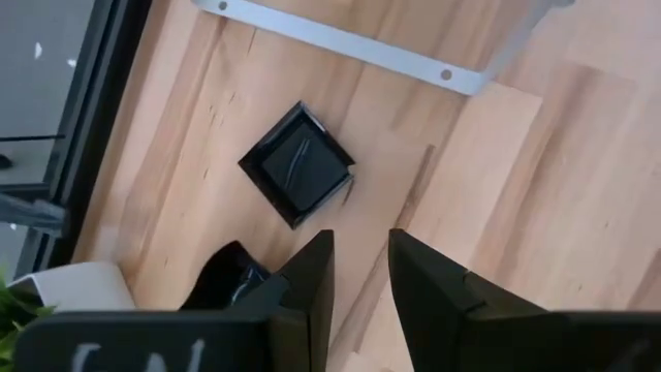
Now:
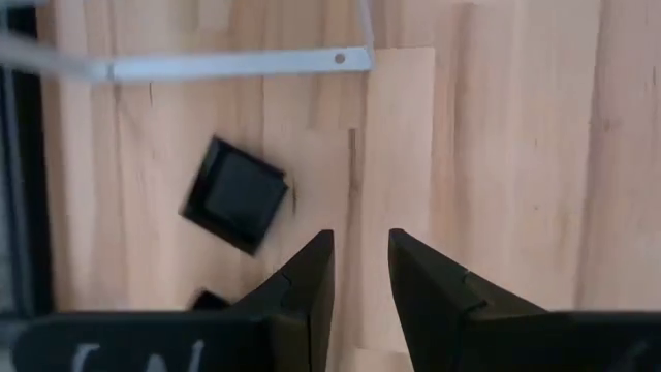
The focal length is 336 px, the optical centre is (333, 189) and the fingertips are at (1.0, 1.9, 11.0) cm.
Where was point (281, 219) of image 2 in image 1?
[330, 204]
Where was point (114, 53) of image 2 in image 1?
out of view
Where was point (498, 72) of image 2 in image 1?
[596, 144]
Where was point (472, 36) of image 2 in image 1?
[584, 101]
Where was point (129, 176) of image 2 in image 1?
[202, 109]
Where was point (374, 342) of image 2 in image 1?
[375, 355]
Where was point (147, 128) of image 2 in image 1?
[235, 73]
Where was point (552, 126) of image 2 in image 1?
[630, 214]
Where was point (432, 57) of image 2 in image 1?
[536, 106]
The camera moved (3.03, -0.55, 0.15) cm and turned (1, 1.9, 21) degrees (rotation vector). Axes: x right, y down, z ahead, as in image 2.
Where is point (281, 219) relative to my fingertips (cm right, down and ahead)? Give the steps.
Match in image 1: (330, 204)
Lens distortion: small
Corrected for the turn = (330, 204) rotated by (-1, -1.9, -21) degrees = (326, 212)
Disparity in x = 326 - 281 = 45 px
Pixels from centre = 326 - 333 = -7 px
Depth = (focal length · move right - pixels from centre · move ahead) / disparity = (336 · 3.03 - (-7) · 0.15) / 45 = (1018.08 - (-1.05)) / 45 = 1019.13 / 45 = 22.6 cm
Right of the camera = (x - centre x) · depth / focal length = (281 - 333) · 22.6 / 336 = -3.5 cm
Down from the camera = (y - centre y) · depth / focal length = (219 - 189) · 22.6 / 336 = 2.0 cm
Offset = (right, down, depth) - fingertips = (-3.5, 2.0, 22.6) - (1.0, 1.9, 11.0) = (-4.5, 0.1, 11.6) cm
If I closed now, would that point be between the fingertips? no
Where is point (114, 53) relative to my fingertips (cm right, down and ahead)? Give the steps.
Match in image 1: out of view, so can't triangulate
Depth by eye ≈ 24.1 cm
Right of the camera ≈ -16.0 cm
Down from the camera ≈ -9.9 cm
Offset = (right, down, depth) - fingertips = (-16.0, -9.9, 24.1) - (1.0, 1.9, 11.0) = (-17.0, -11.8, 13.1) cm
If I closed now, would that point be between the fingertips? no
